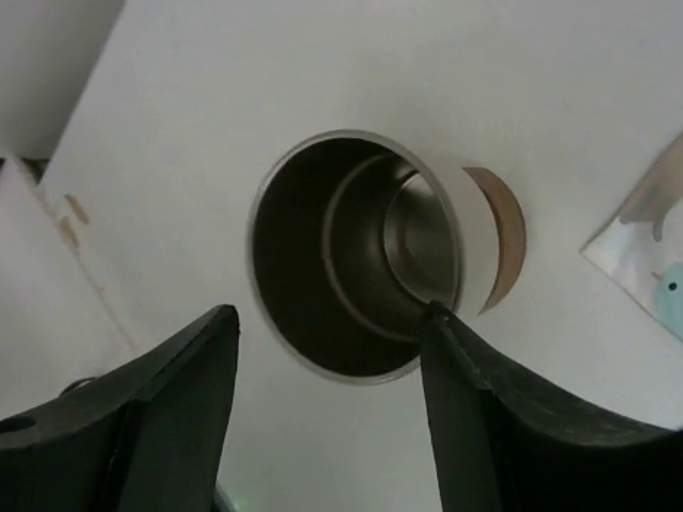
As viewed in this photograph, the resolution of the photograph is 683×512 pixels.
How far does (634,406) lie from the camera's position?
8.27 inches

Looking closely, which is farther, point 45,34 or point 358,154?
point 45,34

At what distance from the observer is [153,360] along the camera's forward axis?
104mm

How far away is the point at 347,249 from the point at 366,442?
10.7 centimetres

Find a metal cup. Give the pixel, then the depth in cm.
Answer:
(360, 258), 23.0 cm

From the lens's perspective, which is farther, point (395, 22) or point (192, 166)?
point (192, 166)

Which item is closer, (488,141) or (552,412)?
(552,412)

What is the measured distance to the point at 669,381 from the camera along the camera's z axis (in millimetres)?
203

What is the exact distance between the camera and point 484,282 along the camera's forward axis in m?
0.191

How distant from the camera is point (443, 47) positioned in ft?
0.774

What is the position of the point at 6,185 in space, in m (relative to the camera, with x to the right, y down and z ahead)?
(-0.250, -0.053, 0.427)

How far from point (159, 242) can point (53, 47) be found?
0.504ft

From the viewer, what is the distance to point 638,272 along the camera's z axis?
204 millimetres

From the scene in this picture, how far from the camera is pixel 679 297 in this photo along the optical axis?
7.79 inches

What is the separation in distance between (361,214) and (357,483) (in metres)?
0.139

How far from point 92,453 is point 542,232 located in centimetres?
19.1

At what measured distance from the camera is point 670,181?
19.5 centimetres

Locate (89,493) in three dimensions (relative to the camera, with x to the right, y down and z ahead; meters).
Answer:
(-0.028, 0.027, 0.065)
